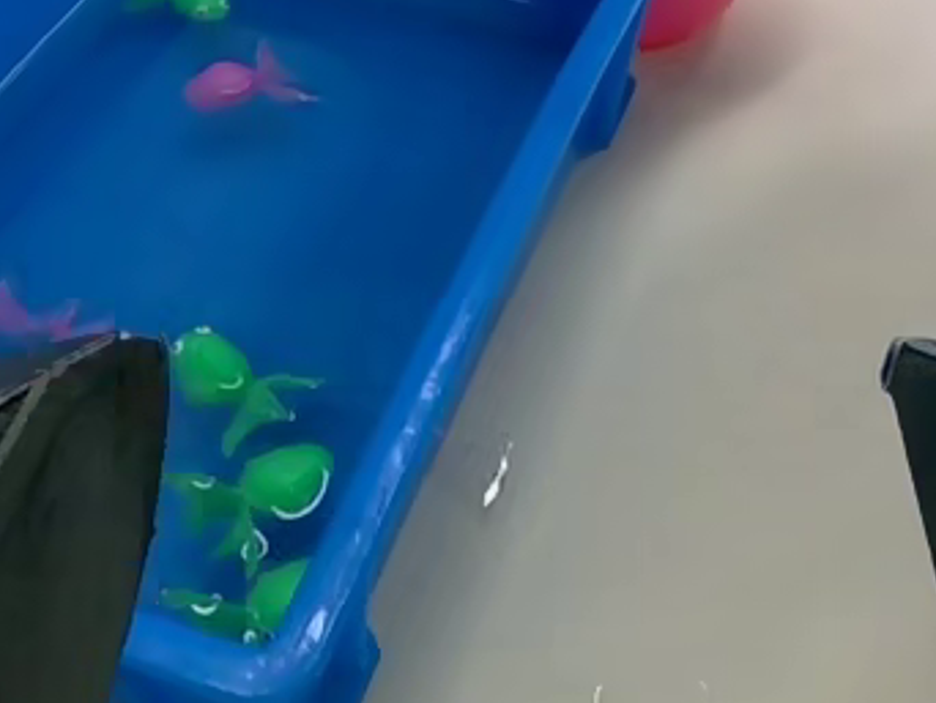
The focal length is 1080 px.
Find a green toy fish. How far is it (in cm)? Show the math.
Pixel: (212, 376)
Opposite edges: (208, 328), (276, 421)
Span in the image = √((276 − 208)² + (421 − 328)²) = 115 px
Physical span ≈ 3.0 cm
Distance = focal length × physical span ÷ span in the image = 1080 × 3.0 ÷ 115 = 28.2 cm
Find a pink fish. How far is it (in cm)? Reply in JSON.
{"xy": [225, 86], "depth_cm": 34.2}
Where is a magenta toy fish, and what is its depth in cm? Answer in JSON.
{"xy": [12, 318], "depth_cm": 28.5}
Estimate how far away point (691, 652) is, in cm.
26.9
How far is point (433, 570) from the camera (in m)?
0.274
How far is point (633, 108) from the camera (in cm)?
39.3
